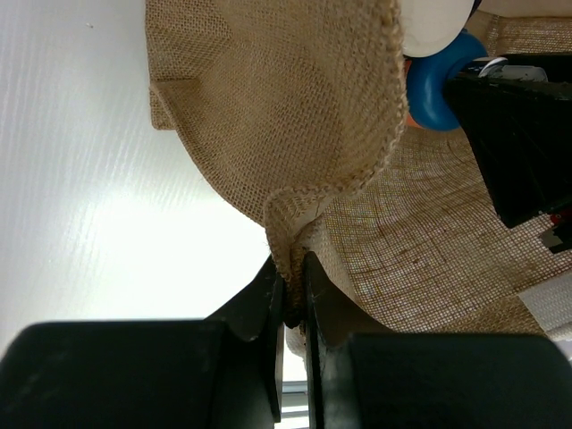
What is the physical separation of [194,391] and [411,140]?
0.980ft

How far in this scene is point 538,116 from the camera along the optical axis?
14.5cm

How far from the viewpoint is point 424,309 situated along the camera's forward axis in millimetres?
229

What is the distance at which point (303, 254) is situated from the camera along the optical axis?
135mm

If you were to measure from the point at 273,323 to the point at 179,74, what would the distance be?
20.0 cm

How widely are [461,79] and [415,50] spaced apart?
2.34 inches

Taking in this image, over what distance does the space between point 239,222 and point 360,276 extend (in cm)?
12.9

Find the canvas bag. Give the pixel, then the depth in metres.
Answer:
[295, 107], 0.146 metres

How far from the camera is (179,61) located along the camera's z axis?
0.734 feet

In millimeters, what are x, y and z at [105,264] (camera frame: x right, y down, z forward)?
(-154, 41, 288)

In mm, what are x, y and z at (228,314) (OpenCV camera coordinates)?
(-15, 24, 83)

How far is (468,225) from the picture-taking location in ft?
0.837

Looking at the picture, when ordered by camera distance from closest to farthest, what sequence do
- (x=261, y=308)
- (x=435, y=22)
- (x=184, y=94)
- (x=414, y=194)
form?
(x=261, y=308) < (x=435, y=22) < (x=184, y=94) < (x=414, y=194)

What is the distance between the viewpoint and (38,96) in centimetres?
22.9

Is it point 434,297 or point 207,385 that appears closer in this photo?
point 207,385

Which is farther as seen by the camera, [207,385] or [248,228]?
[248,228]

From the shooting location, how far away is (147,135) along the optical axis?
26.5cm

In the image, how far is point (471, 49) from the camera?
18.6cm
